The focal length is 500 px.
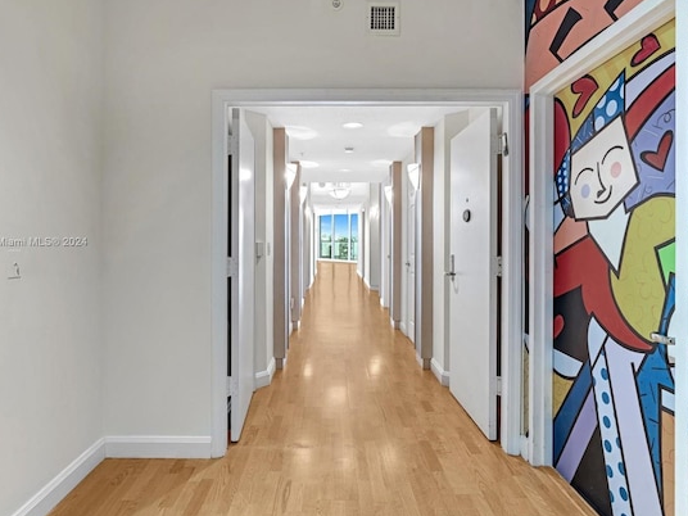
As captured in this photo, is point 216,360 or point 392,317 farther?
point 392,317

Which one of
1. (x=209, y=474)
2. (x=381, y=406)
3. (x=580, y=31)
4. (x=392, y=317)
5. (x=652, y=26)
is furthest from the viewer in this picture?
(x=392, y=317)

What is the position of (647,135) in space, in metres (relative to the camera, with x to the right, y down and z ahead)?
(1.13, -0.46, 1.85)

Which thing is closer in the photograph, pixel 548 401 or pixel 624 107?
pixel 624 107

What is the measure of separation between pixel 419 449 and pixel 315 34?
2467mm

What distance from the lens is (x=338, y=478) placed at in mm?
2600

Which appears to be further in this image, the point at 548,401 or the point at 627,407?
the point at 548,401

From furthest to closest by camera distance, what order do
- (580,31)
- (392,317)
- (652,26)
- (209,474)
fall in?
(392,317) → (209,474) → (580,31) → (652,26)

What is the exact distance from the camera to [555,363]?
264 centimetres

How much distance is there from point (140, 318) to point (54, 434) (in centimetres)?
71

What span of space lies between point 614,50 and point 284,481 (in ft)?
8.18

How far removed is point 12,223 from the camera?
6.51ft

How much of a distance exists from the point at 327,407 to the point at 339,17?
8.62ft

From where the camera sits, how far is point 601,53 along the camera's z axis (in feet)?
6.79

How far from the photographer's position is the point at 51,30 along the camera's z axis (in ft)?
7.31

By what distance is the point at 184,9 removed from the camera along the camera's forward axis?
2730 mm

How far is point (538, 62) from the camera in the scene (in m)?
2.61

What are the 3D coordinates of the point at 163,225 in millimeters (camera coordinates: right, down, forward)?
(-1018, -186, 2770)

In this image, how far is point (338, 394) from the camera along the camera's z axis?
398cm

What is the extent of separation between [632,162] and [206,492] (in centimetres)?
242

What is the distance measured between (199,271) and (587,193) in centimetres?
203

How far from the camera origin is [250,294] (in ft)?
11.7

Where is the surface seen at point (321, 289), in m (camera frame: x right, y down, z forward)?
(-0.54, 0.74, 11.80)
